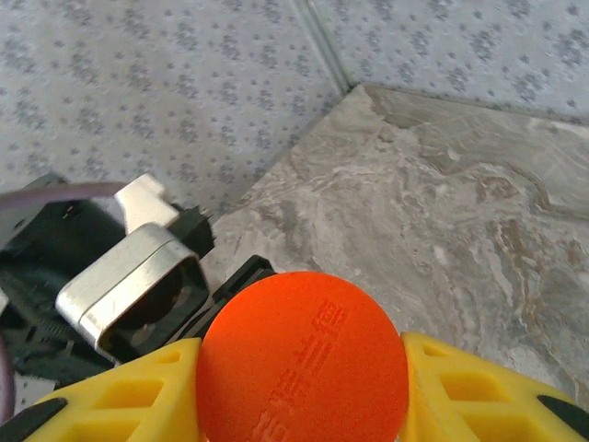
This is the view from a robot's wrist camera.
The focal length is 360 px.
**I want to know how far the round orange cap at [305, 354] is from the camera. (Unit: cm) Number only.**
7.7

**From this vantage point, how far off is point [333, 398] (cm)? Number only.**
7.3

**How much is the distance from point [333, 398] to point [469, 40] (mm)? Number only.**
601

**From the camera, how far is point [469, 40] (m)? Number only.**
0.527

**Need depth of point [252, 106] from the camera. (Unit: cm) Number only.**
78.2

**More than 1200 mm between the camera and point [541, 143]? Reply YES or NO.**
NO.

